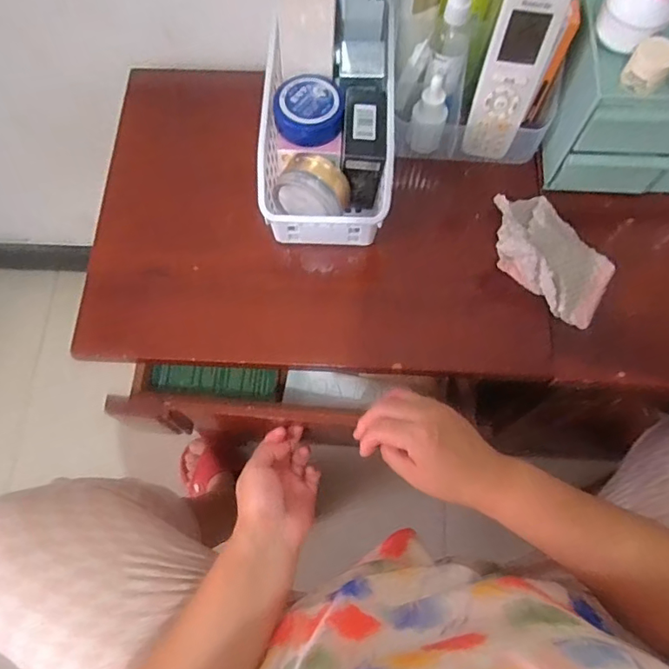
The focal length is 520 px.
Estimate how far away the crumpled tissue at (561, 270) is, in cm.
50.4
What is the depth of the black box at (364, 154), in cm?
50.9
